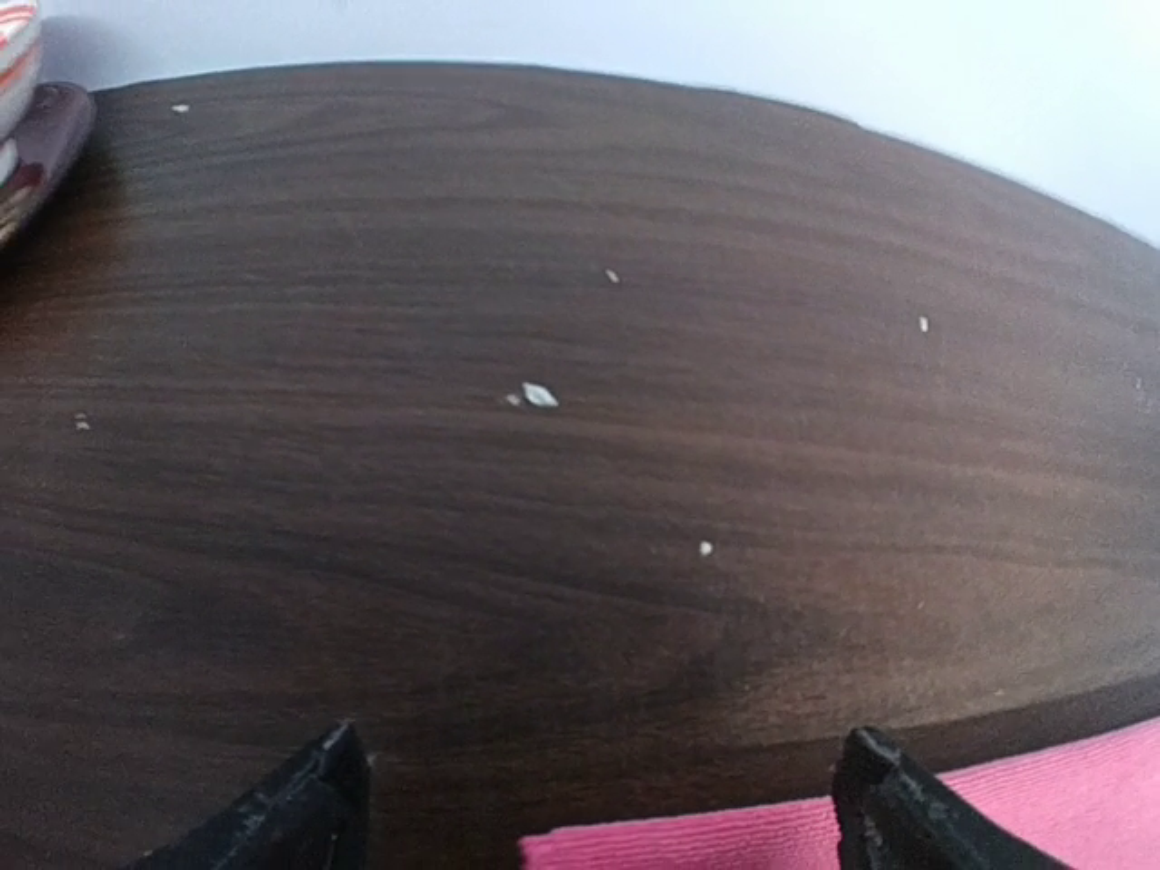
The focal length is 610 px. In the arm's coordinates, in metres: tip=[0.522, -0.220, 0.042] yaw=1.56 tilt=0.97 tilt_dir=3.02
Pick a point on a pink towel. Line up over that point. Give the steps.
Pink towel: at (725, 840)
Going straight down, the gripper lands at: (584, 772)
Gap right in the image ~ 0.029 m
Gap up in the image ~ -0.016 m
Image right, in the arm's axes = (cos(yaw), sin(yaw)) = (cos(1.56), sin(1.56)) = (0.011, 1.000)
Image up, in the arm's axes = (-sin(yaw), cos(yaw)) = (-1.000, 0.011)
Move = gap right * image right + gap up * image up = 0.029 * (0.011, 1.000) + (-0.016) * (-1.000, 0.011) = (0.016, 0.029) m
New position = tip + move = (0.522, -0.220) + (0.016, 0.029) = (0.538, -0.191) m
Length of the move = sqrt(0.016**2 + 0.029**2) = 0.033 m
Lined up before the move (within 0.02 m)? 0.033 >= 0.02, so no
